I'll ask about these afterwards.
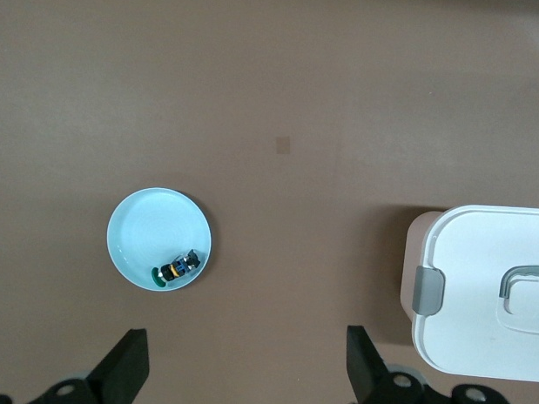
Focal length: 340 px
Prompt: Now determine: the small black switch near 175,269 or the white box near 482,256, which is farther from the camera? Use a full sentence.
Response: When the small black switch near 175,269 and the white box near 482,256 are compared by camera distance, the farther is the small black switch.

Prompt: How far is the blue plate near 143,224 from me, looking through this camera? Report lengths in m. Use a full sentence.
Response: The camera sees the blue plate near 143,224 at a depth of 0.605m.

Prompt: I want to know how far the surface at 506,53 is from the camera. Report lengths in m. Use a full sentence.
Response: Seen from the camera, the surface at 506,53 lies at a depth of 0.561m.

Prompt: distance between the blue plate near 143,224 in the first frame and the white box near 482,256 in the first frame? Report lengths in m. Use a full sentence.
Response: The white box near 482,256 in the first frame lies at a distance from the blue plate near 143,224 in the first frame of about 0.534m.

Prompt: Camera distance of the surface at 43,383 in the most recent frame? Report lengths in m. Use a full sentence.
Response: Seen from the camera, the surface at 43,383 in the most recent frame lies at a depth of 0.640m.

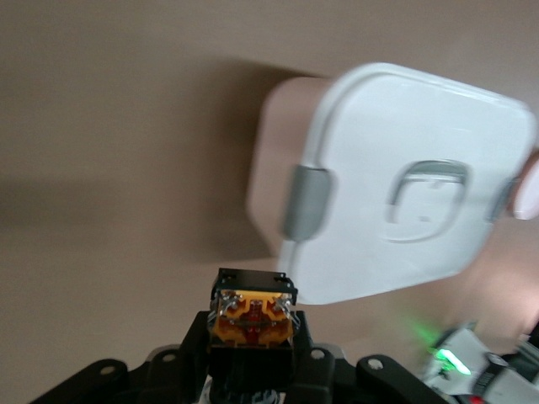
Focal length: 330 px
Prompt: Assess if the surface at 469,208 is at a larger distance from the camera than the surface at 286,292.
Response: yes

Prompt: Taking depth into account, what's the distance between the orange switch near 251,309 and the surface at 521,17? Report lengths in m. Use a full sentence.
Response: The straight-line distance between the orange switch near 251,309 and the surface at 521,17 is 0.681m.

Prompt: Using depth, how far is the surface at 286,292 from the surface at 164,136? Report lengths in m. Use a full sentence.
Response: The surface at 164,136 lies at a distance from the surface at 286,292 of about 0.261m.

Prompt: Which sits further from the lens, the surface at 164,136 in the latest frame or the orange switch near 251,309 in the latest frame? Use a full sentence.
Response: Between the orange switch near 251,309 in the latest frame and the surface at 164,136 in the latest frame, the object deeper in the scene is the surface at 164,136 in the latest frame.

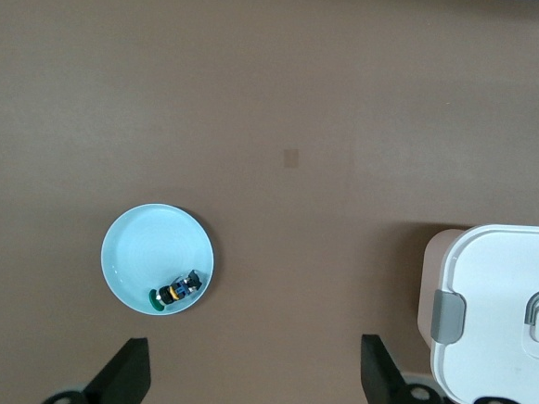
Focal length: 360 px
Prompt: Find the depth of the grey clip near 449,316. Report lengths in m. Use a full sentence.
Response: The grey clip near 449,316 sits 0.433m from the camera.

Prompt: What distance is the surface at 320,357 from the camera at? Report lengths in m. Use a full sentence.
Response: From the look of it, the surface at 320,357 is 0.602m from the camera.

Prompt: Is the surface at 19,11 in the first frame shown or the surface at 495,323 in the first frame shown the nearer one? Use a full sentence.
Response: Checking the surface at 19,11 in the first frame shown against the surface at 495,323 in the first frame shown, the one with less depth is the surface at 495,323 in the first frame shown.

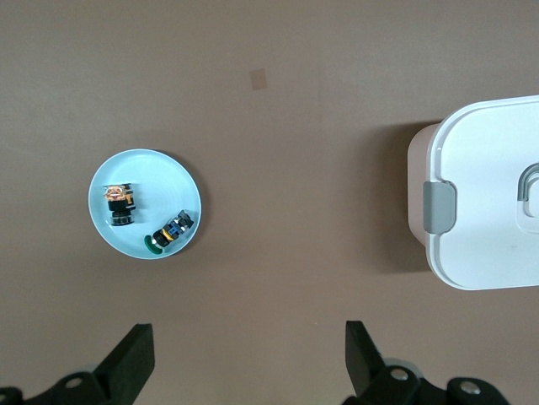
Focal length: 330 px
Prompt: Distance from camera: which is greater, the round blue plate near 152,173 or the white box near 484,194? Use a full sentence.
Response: For the round blue plate near 152,173 versus the white box near 484,194, the deeper object is the round blue plate.

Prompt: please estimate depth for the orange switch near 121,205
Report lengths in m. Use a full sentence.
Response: The orange switch near 121,205 sits 0.520m from the camera.

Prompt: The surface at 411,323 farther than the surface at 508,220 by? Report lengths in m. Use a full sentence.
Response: Along the optical axis, the surface at 411,323 is offset behind the surface at 508,220 by 0.199m.

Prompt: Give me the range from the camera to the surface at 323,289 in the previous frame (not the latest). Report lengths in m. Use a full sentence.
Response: The range from the camera to the surface at 323,289 in the previous frame (not the latest) is 0.594m.

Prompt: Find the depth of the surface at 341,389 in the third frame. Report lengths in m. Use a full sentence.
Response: The camera's distance to the surface at 341,389 in the third frame comes out to 0.603m.

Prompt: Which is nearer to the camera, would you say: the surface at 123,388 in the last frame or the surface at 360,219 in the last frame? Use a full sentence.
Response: Of the surface at 123,388 in the last frame and the surface at 360,219 in the last frame, nearest the camera position is the surface at 123,388 in the last frame.

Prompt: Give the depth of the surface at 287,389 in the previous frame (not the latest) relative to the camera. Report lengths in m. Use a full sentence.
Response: Looking through the camera, the surface at 287,389 in the previous frame (not the latest) is about 0.608m away.

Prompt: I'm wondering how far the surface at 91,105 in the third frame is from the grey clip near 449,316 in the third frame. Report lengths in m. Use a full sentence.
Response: Going straight from the grey clip near 449,316 in the third frame to the surface at 91,105 in the third frame covers 0.615m.

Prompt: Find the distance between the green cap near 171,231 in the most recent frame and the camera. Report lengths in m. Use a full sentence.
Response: Looking through the camera, the green cap near 171,231 in the most recent frame is about 0.523m away.

